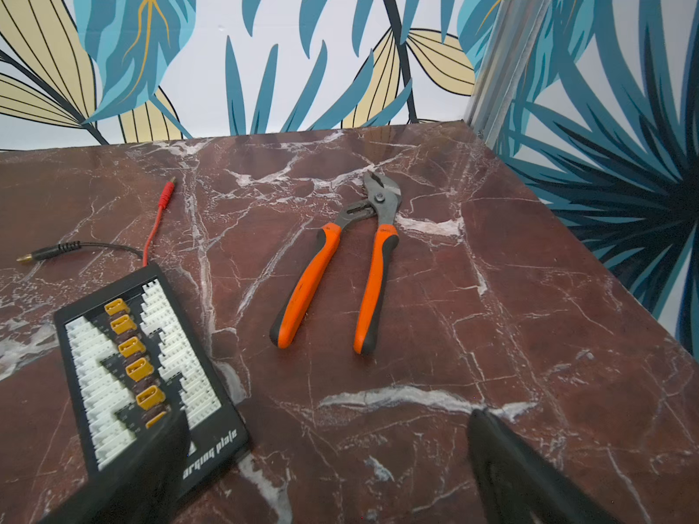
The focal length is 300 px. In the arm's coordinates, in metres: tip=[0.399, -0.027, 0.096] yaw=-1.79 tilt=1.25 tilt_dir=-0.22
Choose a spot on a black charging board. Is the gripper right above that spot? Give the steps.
Black charging board: at (131, 346)
Spot straight below the gripper: (325, 482)
Offset right in the image ≈ -0.118 m
Offset up in the image ≈ 0.058 m
Image right, in the arm's axes = (cos(yaw), sin(yaw)) = (cos(-1.79), sin(-1.79)) = (-0.217, -0.976)
Image up, in the arm's axes = (-sin(yaw), cos(yaw)) = (0.976, -0.217)
Move = offset right × image right + offset up × image up = -0.118 × (-0.217, -0.976) + 0.058 × (0.976, -0.217) = (0.082, 0.103) m
Target = tip + move = (0.399, -0.027) + (0.082, 0.103) = (0.481, 0.076) m
Length of the move = √(0.082² + 0.103²) = 0.132 m
Lined up (within 0.02 m)? 0.132 ≥ 0.02, so no
